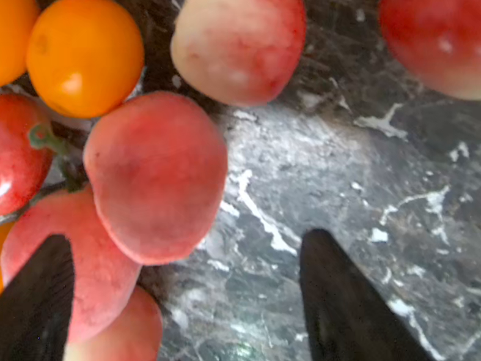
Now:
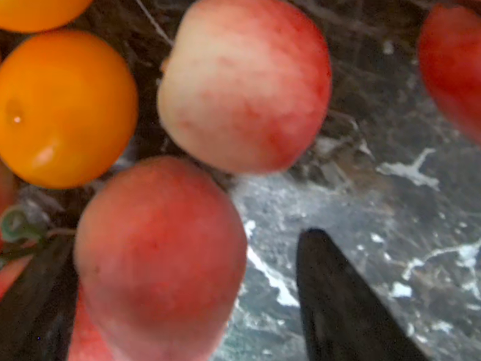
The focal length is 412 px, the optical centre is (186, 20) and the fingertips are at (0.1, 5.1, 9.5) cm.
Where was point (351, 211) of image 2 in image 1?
[333, 160]
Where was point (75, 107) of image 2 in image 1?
[103, 47]
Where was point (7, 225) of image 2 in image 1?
[33, 135]
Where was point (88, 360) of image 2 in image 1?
[106, 262]
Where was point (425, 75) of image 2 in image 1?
[382, 27]
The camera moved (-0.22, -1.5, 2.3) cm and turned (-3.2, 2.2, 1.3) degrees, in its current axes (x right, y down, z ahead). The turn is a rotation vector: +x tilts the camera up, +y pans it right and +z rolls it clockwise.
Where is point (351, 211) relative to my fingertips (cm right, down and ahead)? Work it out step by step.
Match in image 1: (333, 160)
Lens distortion: small
Corrected for the turn = (333, 160) rotated by (3.2, -2.2, -1.3) degrees = (316, 130)
Parallax in y = 130 - 211 = -81 px
Pixels from centre = 130 - 20 = 110 px
Depth = (focal length * move down - pixels from centre * move ahead) / parallax = (412 * (-1.5) - 110 * 2.3) / (-81) = (-618 - 253) / (-81) = -871 / (-81) = 10.8 cm
Right of the camera ≈ 4.3 cm
Down from the camera ≈ 4.7 cm
Offset = (right, down, depth) - fingertips = (4.3, 4.7, 10.8) - (0.1, 5.1, 9.5) = (4.2, -0.4, 1.3) cm
Between the fingers? maybe
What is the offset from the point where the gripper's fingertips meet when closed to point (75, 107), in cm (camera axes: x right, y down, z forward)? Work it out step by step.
Match in image 1: (103, 47)
Lens distortion: small
Corrected for the turn = (103, 47) rotated by (3.2, -2.2, -1.3) degrees = (87, 26)
Parallax in y = 26 - 107 = -81 px
Pixels from centre = 26 - 20 = 6 px
Depth = (focal length * move down - pixels from centre * move ahead) / parallax = (412 * (-1.5) - 6 * 2.3) / (-81) = (-618 - 13.8) / (-81) = -631.8 / (-81) = 7.8 cm
Right of the camera = (x - centre x) * depth / focal length = (75 - 186) * 7.8 / 412 = -2.1 cm
Down from the camera = (y - centre y) * depth / focal length = (107 - 20) * 7.8 / 412 = 1.6 cm
Offset = (right, down, depth) - fingertips = (-2.1, 1.6, 7.8) - (0.1, 5.1, 9.5) = (-2.2, -3.5, -1.7) cm
Between the fingers? no
